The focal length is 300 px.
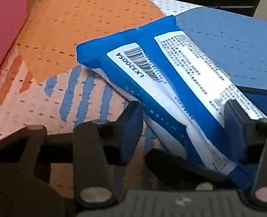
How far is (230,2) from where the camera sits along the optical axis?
688 mm

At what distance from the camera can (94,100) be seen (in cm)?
18.2

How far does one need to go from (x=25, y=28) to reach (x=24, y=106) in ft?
0.225

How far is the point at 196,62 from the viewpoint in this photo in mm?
174

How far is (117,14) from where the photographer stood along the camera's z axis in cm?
22.9

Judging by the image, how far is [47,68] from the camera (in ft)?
0.621

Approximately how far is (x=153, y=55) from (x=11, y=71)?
0.093 metres

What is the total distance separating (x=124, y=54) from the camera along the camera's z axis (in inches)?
6.65

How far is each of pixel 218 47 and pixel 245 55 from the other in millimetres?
24

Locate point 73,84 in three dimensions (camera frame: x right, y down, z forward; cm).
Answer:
(-3.8, -1.4, 18.6)

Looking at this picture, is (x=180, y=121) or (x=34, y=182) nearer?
(x=34, y=182)

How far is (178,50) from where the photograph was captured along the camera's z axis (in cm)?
17.7

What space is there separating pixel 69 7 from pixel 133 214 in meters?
0.201

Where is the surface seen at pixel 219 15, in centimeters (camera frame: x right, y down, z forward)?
(7.7, -8.3, 25.0)

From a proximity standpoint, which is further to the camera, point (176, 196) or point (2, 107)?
point (2, 107)

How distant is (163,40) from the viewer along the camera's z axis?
0.591 feet

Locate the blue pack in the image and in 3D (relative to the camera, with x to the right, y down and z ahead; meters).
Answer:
(174,87), at (0.023, -0.012, 0.162)
